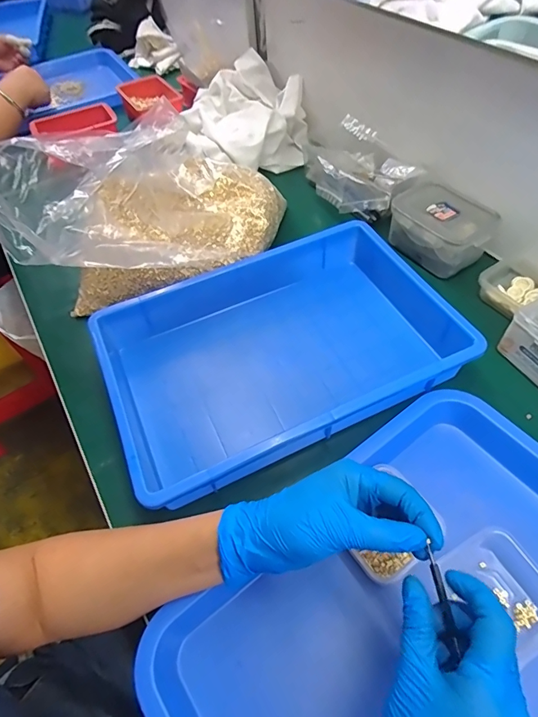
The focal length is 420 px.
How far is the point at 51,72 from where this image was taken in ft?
3.520

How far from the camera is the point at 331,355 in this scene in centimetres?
50.3

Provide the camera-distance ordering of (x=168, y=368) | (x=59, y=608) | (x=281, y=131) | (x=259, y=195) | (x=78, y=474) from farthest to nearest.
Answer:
1. (x=78, y=474)
2. (x=281, y=131)
3. (x=259, y=195)
4. (x=168, y=368)
5. (x=59, y=608)

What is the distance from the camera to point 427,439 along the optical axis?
17.19 inches

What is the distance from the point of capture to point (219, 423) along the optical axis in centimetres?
45.8

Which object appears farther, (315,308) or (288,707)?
(315,308)

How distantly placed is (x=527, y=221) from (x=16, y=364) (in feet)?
5.384

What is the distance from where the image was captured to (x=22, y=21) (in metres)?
1.328

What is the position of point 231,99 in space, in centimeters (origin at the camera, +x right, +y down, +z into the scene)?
(-6.9, -47.2, 77.0)

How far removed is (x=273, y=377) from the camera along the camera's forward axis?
1.589 feet

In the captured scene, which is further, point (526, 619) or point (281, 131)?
point (281, 131)

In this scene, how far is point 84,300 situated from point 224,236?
20.8cm

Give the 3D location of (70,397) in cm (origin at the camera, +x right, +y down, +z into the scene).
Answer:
(-23.8, 4.6, 50.6)

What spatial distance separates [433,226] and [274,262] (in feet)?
0.683

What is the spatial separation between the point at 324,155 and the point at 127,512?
1.855 ft

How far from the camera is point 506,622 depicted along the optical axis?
229 millimetres

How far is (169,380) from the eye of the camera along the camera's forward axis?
1.614 ft

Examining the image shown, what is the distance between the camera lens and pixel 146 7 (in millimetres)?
1062

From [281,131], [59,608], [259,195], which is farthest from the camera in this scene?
[281,131]

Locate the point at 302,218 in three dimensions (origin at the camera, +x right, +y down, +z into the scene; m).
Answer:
(0.058, -0.244, 0.737)

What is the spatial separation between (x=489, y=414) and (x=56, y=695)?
47.1cm

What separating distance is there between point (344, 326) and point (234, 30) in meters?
0.682

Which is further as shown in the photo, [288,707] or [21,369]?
[21,369]
